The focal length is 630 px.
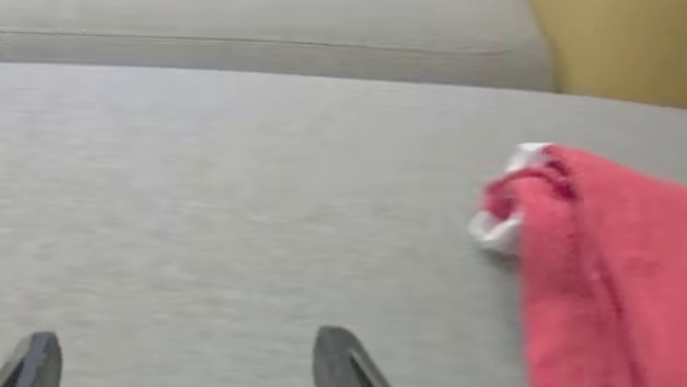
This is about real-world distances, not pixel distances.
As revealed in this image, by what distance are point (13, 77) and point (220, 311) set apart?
0.213 metres

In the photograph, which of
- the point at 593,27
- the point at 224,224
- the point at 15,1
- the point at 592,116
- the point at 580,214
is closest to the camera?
the point at 580,214

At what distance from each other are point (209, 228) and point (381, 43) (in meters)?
0.340

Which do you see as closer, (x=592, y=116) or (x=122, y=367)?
(x=122, y=367)

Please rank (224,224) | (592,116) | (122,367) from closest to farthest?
(122,367), (224,224), (592,116)

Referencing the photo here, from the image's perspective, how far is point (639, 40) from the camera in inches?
21.12

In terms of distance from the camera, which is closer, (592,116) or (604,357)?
(604,357)

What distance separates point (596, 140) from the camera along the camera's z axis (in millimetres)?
339

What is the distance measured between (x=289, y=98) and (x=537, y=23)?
1.145ft

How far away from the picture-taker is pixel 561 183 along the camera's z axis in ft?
0.686

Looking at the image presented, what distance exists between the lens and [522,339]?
20.8 centimetres

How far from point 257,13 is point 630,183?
38.6cm

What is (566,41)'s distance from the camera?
608 mm

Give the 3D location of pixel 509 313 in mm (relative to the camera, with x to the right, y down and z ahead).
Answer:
(52, 39, 216)

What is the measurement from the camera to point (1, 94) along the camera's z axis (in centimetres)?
29.8

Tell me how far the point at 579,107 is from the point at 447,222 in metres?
0.164

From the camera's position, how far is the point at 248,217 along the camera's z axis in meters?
0.236

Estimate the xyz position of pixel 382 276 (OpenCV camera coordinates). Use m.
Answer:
(0.013, 0.028, 0.220)

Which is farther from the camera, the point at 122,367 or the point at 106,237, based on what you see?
the point at 106,237

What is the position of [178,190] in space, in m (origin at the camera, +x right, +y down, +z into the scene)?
(-0.064, -0.002, 0.244)

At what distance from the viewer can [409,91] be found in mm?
361

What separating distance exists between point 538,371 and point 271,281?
0.269 ft

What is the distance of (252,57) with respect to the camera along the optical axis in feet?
1.703
